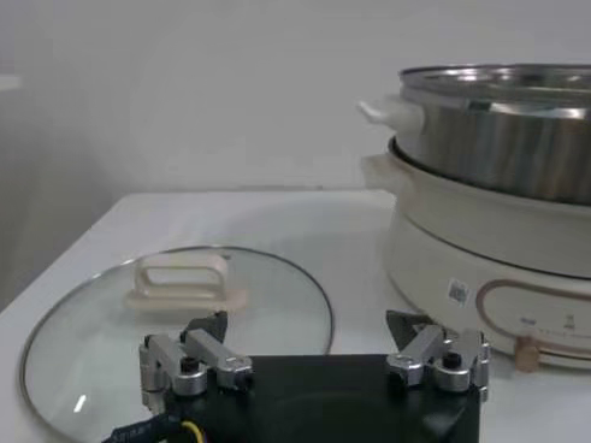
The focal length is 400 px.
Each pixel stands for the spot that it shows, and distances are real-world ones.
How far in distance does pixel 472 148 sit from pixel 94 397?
34.3 centimetres

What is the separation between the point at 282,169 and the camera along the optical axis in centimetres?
70.1

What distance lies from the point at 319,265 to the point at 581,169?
28.9 cm

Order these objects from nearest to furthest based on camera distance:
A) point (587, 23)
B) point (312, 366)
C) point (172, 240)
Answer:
point (312, 366)
point (172, 240)
point (587, 23)

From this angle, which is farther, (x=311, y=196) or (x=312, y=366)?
(x=311, y=196)

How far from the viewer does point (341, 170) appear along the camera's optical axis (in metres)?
0.70

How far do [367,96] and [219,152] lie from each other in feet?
0.87

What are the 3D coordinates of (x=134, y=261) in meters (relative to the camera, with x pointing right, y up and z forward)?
(-0.200, -0.050, 0.485)

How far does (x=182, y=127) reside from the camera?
2.187 feet

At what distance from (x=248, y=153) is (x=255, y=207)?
0.10 meters

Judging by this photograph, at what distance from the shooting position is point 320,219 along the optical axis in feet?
1.99

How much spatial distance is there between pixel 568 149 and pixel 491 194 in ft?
0.18

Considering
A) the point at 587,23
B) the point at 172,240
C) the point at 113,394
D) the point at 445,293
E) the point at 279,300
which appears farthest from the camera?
the point at 587,23

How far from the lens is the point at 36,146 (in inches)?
26.55

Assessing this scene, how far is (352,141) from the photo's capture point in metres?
0.68

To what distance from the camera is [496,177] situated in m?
0.28

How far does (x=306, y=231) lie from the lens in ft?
1.86

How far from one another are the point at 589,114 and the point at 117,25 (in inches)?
24.45

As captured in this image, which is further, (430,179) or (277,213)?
(277,213)

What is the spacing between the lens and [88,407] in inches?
11.50

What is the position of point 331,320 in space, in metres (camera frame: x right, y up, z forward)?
(0.035, -0.096, 0.383)

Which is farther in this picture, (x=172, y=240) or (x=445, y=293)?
(x=172, y=240)

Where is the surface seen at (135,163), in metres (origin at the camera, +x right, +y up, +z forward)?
(-0.283, 0.103, 0.692)
